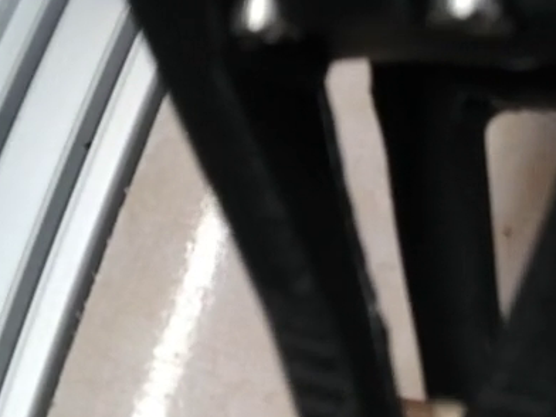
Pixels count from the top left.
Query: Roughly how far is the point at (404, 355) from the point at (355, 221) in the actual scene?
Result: Roughly 12 cm.
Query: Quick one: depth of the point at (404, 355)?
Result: Roughly 19 cm.
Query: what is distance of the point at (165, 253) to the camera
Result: Roughly 20 cm.
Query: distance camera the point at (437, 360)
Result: Roughly 10 cm.
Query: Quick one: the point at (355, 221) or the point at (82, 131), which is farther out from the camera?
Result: The point at (82, 131).
